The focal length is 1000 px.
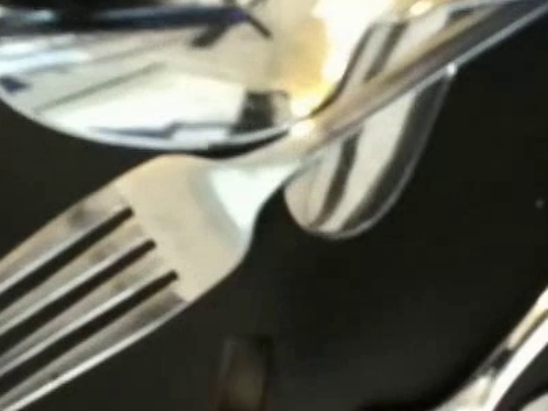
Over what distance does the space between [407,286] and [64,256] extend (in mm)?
61

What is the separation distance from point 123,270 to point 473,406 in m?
0.07

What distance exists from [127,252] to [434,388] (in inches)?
2.30

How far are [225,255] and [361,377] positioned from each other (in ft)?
0.10

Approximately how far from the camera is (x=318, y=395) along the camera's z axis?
0.17 m

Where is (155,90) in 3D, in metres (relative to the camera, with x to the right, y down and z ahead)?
(-0.018, -0.017, 0.158)

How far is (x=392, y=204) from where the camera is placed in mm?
163

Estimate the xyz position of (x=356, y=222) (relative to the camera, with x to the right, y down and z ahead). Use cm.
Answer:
(1.4, 0.3, 16.4)

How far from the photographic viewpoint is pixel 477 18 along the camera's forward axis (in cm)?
15.1

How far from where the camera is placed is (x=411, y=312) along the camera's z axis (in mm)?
166

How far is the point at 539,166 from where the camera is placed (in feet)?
0.51

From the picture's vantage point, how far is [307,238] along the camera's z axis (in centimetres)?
16.8

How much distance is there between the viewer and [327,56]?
0.15 metres

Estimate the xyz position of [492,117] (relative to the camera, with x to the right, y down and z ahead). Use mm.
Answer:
(34, -14, 155)

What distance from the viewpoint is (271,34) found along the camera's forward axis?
0.15 meters

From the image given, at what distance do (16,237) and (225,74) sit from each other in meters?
0.05

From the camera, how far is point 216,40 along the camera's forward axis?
154 millimetres
